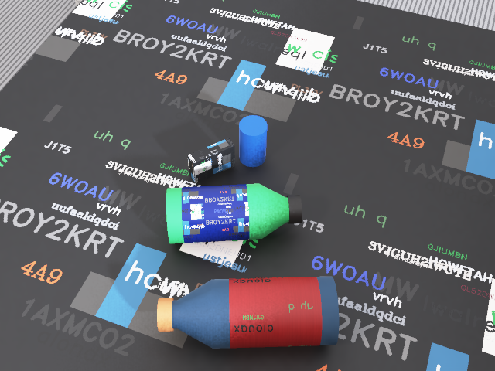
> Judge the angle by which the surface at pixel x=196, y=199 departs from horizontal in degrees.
2°
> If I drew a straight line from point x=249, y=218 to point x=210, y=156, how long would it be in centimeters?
10.1 centimeters
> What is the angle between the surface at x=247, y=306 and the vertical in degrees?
74°
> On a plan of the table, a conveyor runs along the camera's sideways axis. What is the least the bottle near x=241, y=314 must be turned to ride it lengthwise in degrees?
2°
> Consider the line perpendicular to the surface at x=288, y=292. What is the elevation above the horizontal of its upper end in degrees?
84°
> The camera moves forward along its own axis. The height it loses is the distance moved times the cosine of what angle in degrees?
38°
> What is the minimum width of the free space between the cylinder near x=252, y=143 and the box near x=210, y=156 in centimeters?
0.9 centimeters
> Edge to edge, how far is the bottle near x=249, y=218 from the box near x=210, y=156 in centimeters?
3.4 centimeters
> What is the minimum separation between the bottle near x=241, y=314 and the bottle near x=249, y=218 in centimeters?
5.4 centimeters
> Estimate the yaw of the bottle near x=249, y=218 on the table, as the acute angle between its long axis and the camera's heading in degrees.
86°
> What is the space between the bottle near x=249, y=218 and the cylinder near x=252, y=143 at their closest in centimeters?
5.4 centimeters
